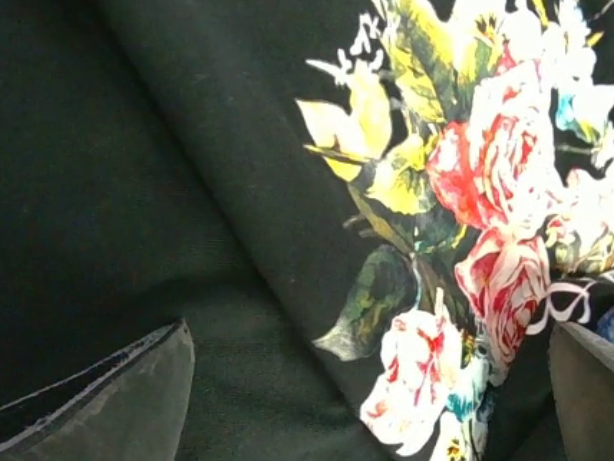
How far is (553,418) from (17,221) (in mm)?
205

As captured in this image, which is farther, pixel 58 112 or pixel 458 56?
pixel 458 56

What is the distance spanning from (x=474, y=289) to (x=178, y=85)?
14.2 cm

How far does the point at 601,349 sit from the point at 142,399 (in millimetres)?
90

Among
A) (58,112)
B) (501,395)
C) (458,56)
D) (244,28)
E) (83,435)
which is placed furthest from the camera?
(501,395)

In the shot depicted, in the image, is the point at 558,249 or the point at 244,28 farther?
the point at 558,249

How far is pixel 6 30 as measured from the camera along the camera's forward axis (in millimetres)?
121

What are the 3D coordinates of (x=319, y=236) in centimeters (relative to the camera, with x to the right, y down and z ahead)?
(0.4, 0.2, 17.7)

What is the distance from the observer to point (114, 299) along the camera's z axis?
0.14 metres

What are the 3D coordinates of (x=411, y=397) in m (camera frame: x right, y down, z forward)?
(0.035, 0.056, 0.204)

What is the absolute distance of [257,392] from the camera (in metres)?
0.17

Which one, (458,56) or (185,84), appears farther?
(458,56)

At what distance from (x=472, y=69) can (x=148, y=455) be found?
166mm

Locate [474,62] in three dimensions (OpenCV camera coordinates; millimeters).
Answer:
(60, -60, 219)

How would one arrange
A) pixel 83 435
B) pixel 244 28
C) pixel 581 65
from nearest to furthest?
pixel 83 435
pixel 244 28
pixel 581 65

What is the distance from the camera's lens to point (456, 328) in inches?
8.70

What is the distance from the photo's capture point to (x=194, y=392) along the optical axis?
15.7cm

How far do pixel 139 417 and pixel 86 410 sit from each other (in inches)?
0.84

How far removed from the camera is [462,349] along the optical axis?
8.87 inches

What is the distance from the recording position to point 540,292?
0.878 feet

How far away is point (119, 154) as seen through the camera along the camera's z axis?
0.451ft

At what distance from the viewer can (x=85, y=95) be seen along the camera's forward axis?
0.433 feet

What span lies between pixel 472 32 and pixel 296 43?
0.266 feet
